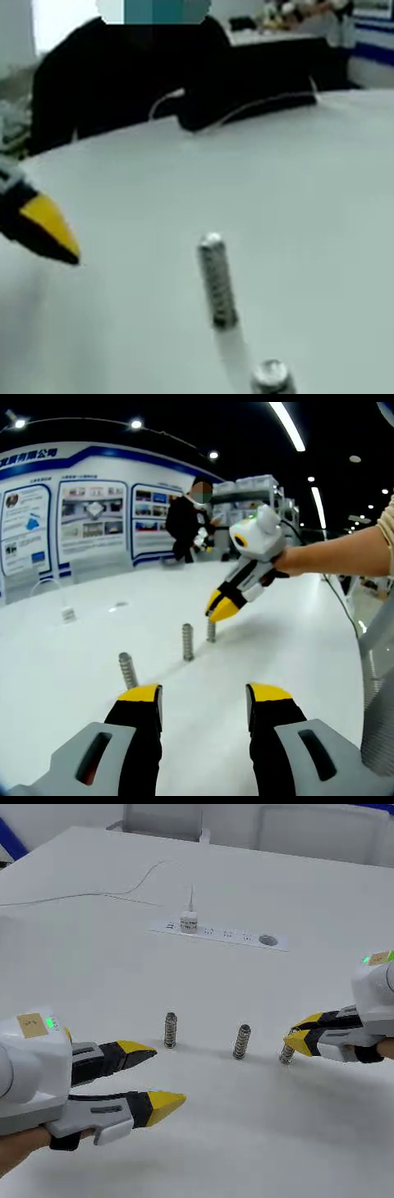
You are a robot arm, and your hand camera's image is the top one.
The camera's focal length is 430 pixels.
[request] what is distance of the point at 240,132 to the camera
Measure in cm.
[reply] It's about 59.0 centimeters away.
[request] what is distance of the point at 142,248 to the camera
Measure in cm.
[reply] It's about 34.7 centimeters away.
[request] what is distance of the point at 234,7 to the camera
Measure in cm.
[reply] It's about 433.3 centimeters away.
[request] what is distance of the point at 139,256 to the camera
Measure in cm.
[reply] It's about 33.6 centimeters away.
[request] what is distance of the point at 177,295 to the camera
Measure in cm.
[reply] It's about 28.1 centimeters away.
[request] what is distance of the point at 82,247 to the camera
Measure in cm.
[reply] It's about 37.6 centimeters away.
